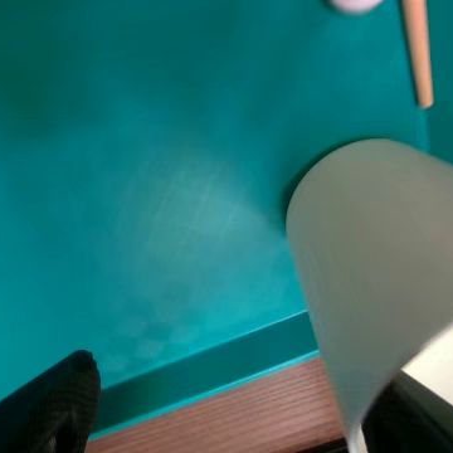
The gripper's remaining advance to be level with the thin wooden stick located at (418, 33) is 6.3 centimeters.
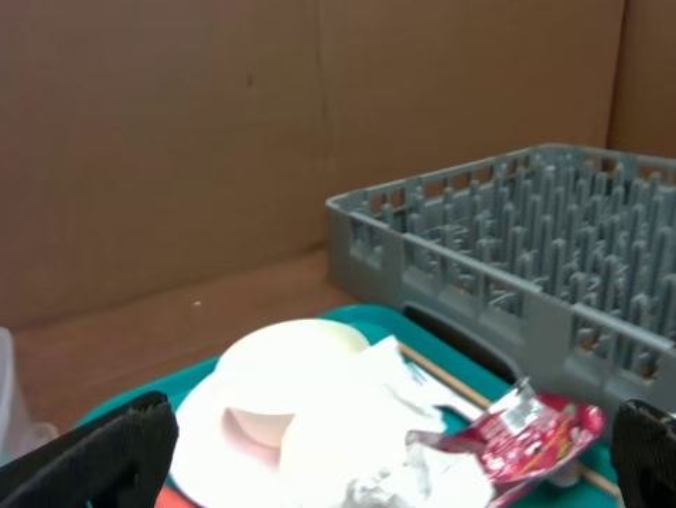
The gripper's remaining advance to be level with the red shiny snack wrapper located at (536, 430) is 15.8 centimeters.
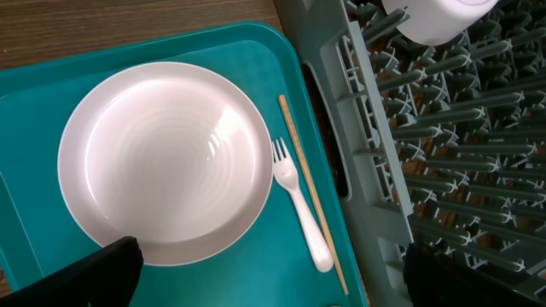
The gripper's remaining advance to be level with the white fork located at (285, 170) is 18.4 centimeters.
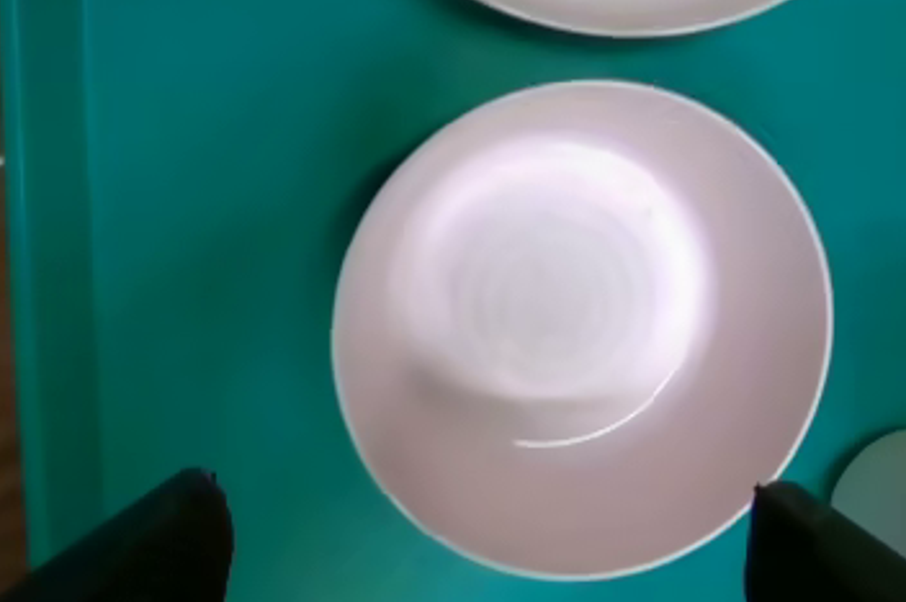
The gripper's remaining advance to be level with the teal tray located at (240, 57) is 15.0 centimeters.
